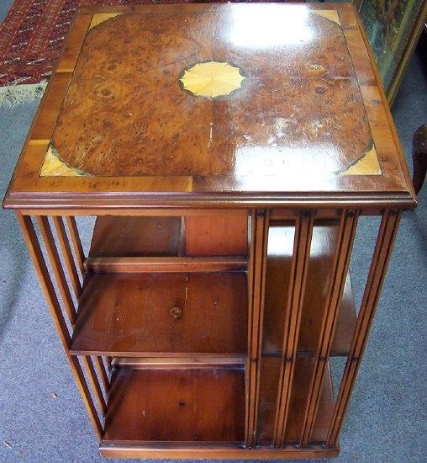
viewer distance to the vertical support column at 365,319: 1.4 m
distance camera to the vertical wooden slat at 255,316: 1.3 m
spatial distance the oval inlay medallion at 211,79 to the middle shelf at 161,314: 0.4 m
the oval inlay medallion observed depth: 1.4 m
